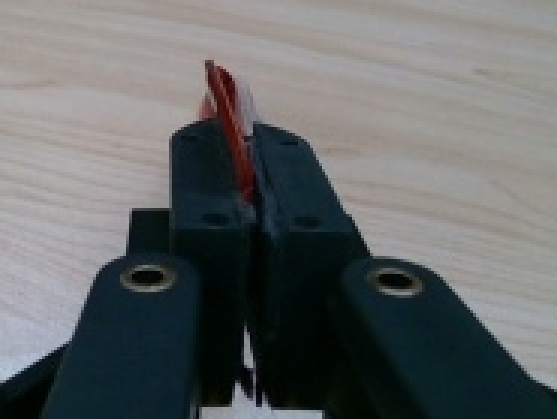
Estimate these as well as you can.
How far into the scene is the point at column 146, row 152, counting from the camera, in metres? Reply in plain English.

The camera is separated from the point at column 146, row 152 by 0.218 metres.

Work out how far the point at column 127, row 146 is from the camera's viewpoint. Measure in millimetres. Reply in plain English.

In this image, the depth of the point at column 127, row 146 is roughly 219 millimetres.

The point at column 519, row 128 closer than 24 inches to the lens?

yes

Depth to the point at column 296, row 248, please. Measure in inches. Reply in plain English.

The estimated depth of the point at column 296, row 248 from the camera is 3.2 inches.

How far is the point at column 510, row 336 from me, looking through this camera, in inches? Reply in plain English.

The point at column 510, row 336 is at a depth of 7.6 inches.

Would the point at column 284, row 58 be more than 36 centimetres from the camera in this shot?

no

